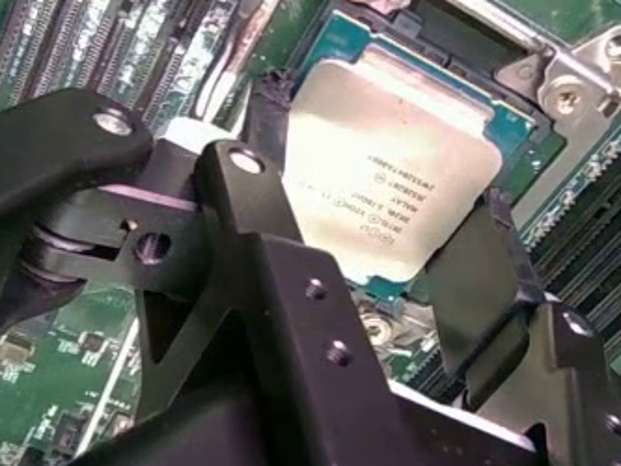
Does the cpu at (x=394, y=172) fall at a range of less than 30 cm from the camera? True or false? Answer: True.
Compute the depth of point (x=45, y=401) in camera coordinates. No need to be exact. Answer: Maybe 20 cm.
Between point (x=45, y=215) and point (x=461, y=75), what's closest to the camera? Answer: Point (x=45, y=215) sits closer.
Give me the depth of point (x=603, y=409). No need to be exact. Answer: 10 cm.
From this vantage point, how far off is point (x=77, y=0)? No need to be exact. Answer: Roughly 14 cm.
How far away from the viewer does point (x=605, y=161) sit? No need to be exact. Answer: The camera is 15 cm from point (x=605, y=161).
